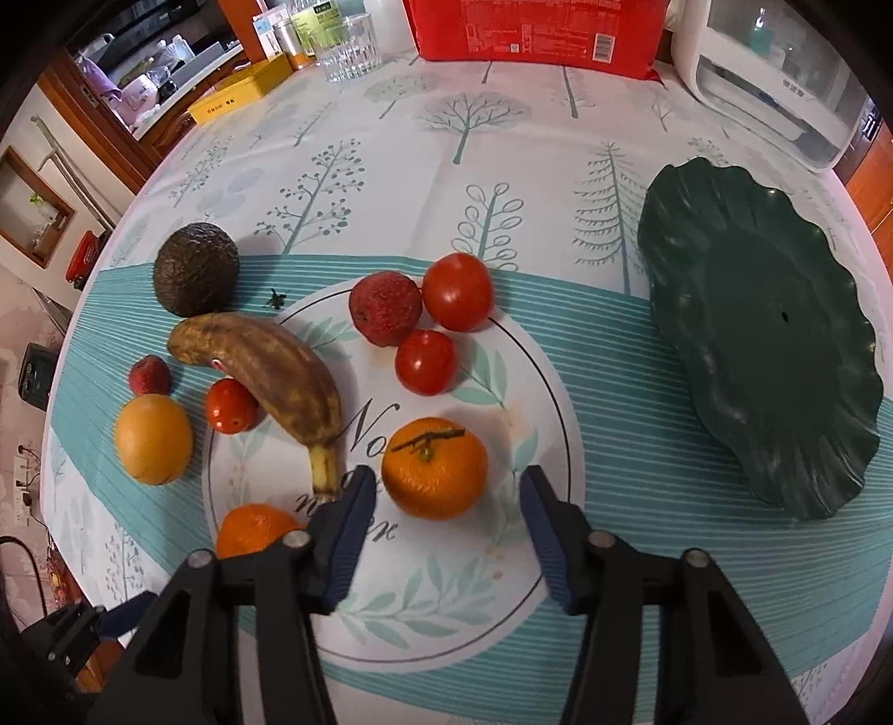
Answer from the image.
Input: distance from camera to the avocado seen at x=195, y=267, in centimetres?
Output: 14.6 centimetres
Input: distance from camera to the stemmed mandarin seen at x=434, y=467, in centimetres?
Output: 11.5 centimetres
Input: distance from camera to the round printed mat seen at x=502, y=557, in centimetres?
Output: 13.0 centimetres
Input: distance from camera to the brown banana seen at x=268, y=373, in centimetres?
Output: 13.5 centimetres
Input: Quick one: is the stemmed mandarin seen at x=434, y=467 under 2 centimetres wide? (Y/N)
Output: N
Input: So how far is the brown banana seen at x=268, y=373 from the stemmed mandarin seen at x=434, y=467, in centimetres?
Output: 8.4 centimetres
